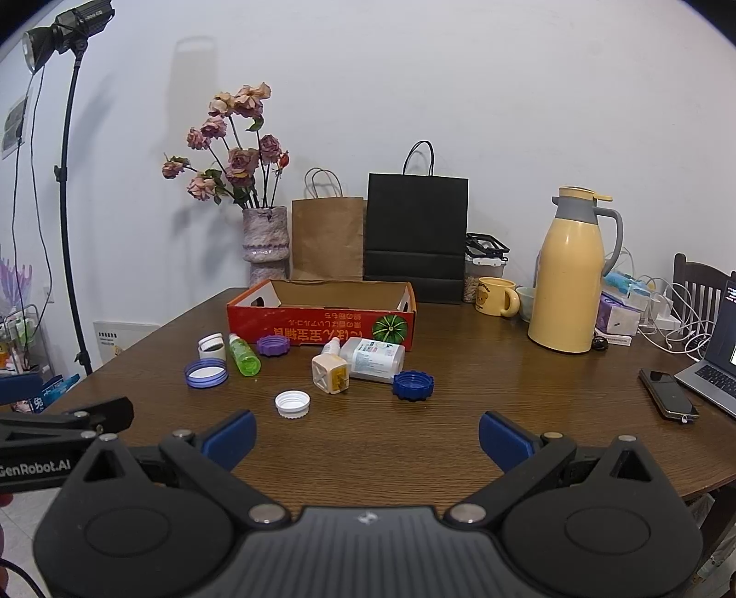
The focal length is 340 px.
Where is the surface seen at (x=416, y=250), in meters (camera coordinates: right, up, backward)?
(0.117, 0.205, -0.834)

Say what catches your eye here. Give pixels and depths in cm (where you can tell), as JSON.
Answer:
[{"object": "red cardboard box", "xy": [322, 322], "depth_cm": 56.2}, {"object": "green bottle", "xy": [244, 355], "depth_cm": 47.4}, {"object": "white cap", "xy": [292, 404], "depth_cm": 38.9}, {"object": "purple cap", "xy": [273, 345], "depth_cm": 53.1}, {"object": "clear labelled bottle", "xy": [374, 359]}, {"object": "wide blue-rimmed lid", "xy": [206, 373], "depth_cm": 46.2}]

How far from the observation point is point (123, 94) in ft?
2.610

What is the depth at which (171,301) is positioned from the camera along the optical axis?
1.071m

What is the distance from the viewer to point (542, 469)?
0.069 metres

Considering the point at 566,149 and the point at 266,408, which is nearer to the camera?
the point at 266,408

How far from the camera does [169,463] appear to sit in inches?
2.84

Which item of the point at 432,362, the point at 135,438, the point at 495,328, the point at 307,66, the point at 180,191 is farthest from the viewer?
the point at 180,191

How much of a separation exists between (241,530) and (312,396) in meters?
0.386

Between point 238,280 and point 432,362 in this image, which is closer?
point 432,362

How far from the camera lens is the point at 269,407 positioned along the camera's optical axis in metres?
0.404

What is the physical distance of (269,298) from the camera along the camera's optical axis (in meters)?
0.746

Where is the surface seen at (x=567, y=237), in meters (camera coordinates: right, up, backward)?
(0.356, 0.172, -0.526)

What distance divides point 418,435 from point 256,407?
20.0 centimetres

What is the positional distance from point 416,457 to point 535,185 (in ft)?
2.848

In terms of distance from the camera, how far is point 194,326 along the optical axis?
0.670m

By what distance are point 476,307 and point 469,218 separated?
27.2 centimetres

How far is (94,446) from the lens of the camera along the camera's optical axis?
65 mm
